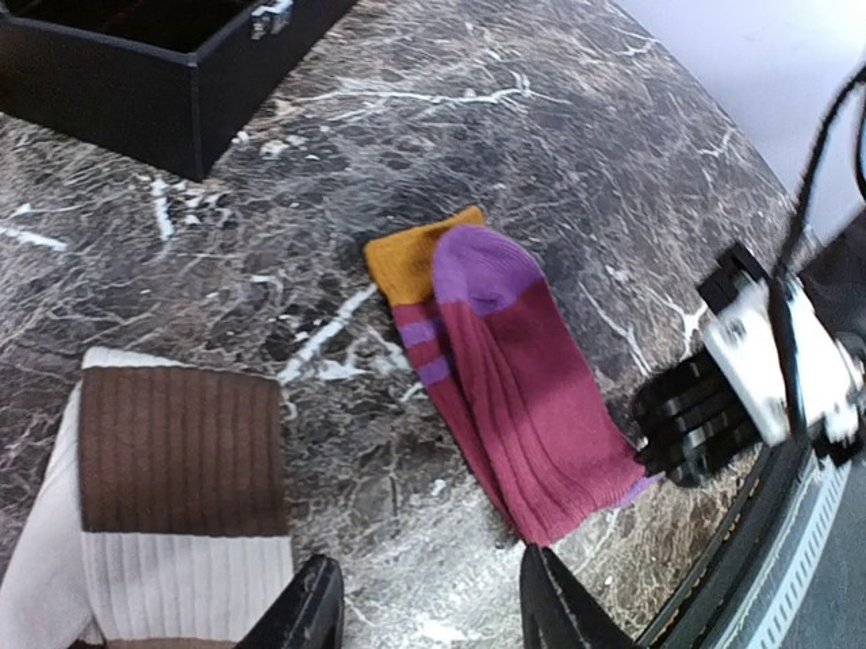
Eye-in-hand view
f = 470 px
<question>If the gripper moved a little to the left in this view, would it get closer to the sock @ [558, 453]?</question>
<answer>No.</answer>
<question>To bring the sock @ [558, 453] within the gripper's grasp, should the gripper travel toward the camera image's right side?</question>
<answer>Yes.</answer>
